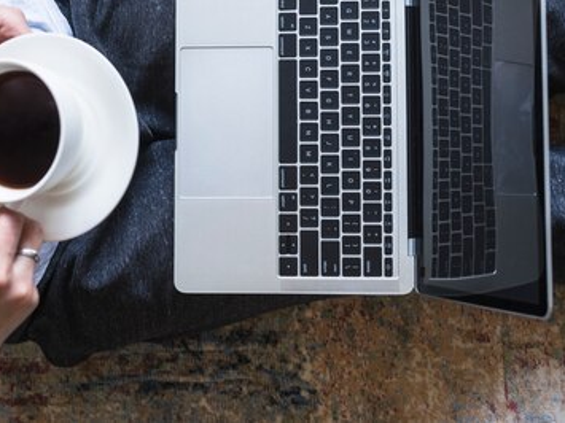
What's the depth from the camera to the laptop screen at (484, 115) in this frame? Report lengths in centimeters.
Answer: approx. 97.2 centimeters
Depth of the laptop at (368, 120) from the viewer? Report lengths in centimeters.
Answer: approx. 100.5 centimeters
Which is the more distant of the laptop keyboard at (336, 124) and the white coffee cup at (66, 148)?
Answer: the laptop keyboard
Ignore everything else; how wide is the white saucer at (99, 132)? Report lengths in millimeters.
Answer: approx. 142 millimeters
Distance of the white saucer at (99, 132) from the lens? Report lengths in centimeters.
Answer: approx. 88.6 centimeters
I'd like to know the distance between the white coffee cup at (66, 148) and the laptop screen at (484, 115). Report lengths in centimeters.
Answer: approx. 34.6 centimeters
